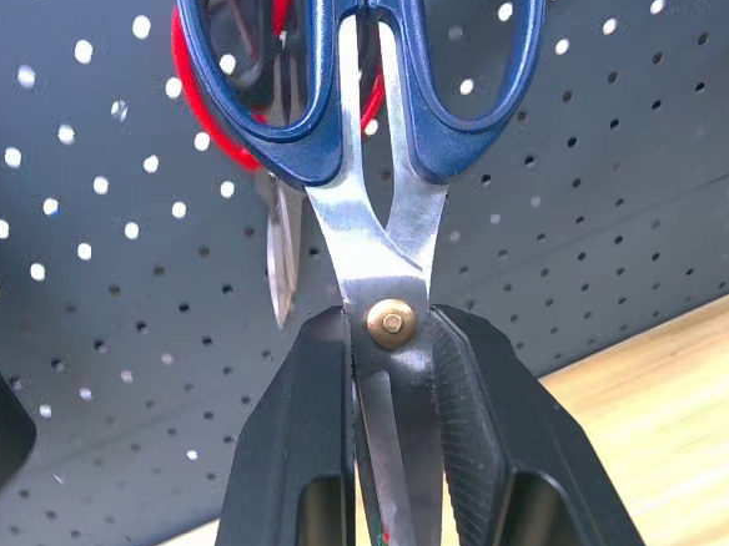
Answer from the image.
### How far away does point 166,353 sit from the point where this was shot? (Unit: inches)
10.2 inches

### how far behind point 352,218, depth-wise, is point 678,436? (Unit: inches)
6.8 inches

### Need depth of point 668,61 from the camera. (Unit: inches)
9.5 inches

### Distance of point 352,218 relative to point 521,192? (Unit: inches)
7.3 inches

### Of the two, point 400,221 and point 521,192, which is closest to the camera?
point 400,221

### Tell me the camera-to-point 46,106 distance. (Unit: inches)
7.4 inches

